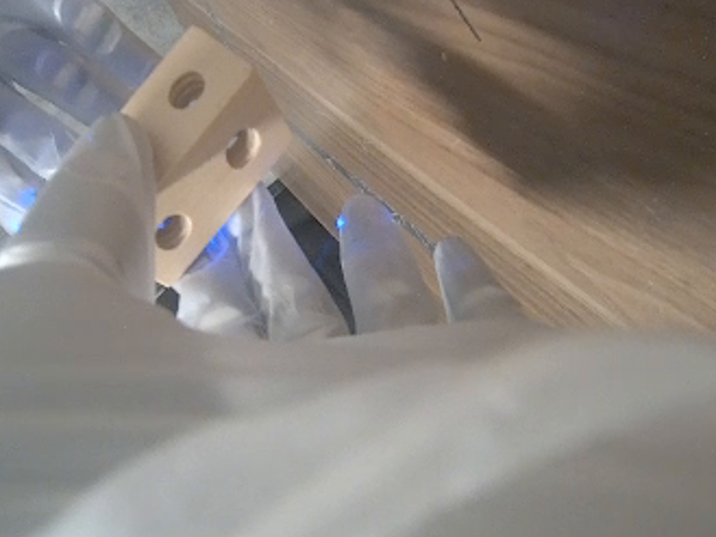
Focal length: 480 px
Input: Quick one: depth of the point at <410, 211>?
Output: 36cm
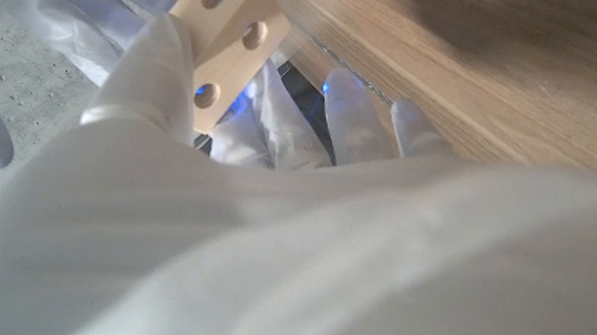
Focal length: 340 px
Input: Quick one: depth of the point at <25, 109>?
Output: 68cm
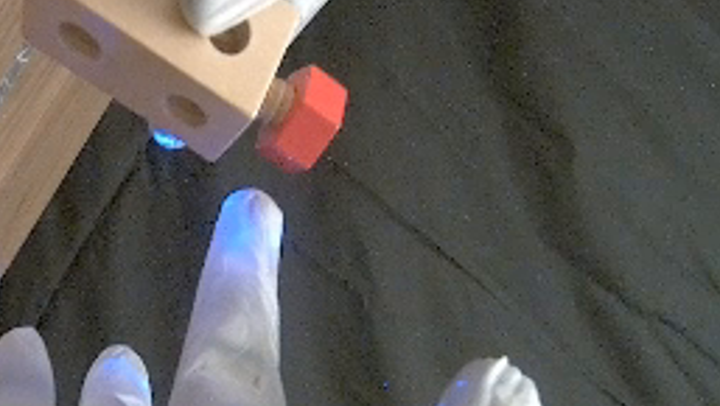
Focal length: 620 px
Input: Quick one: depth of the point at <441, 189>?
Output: 73cm
